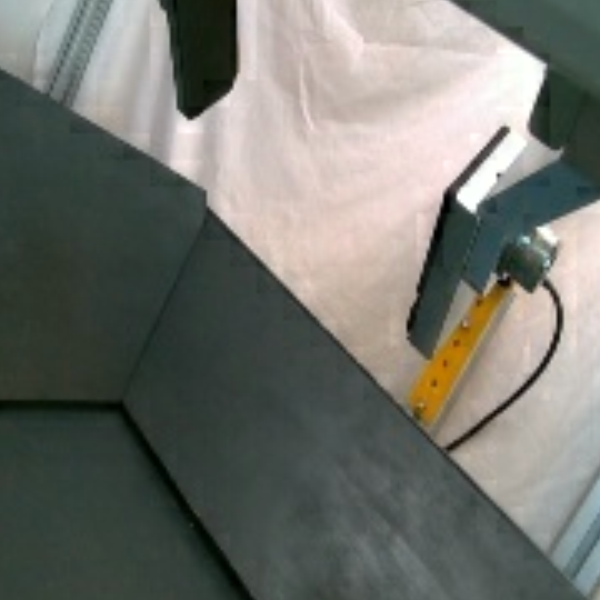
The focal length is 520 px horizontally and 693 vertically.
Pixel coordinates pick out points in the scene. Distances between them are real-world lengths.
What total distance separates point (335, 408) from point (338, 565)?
0.377 ft

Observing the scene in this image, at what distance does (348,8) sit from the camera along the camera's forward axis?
2.416 feet

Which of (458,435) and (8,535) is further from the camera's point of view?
(458,435)

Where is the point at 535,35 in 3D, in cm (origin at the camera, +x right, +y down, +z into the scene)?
(3.0, -2.5, 6.7)

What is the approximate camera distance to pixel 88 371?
465 millimetres

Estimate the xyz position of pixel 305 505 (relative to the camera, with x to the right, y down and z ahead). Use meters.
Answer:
(0.004, 0.134, 0.457)

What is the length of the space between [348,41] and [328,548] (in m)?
0.520

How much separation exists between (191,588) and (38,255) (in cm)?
24.0

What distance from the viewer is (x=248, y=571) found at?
0.424 m

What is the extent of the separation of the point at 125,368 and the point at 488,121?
1.525 feet

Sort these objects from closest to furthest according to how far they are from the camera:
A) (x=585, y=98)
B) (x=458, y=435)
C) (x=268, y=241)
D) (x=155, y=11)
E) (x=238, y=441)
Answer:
(x=585, y=98) < (x=238, y=441) < (x=458, y=435) < (x=268, y=241) < (x=155, y=11)

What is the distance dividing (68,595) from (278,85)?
1.971ft

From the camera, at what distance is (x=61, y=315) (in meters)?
0.444

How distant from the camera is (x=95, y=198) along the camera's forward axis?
0.488 meters

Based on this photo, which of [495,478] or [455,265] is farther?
[495,478]

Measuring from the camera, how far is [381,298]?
62.3 cm

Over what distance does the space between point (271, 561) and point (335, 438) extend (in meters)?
0.107

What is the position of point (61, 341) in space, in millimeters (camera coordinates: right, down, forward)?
(-207, 27, 442)

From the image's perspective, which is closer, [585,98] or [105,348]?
[585,98]

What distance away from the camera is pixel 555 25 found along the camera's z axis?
0.065 metres

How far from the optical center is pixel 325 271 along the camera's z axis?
668 mm

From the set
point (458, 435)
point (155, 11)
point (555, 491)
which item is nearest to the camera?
point (555, 491)

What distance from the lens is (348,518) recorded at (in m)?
0.453
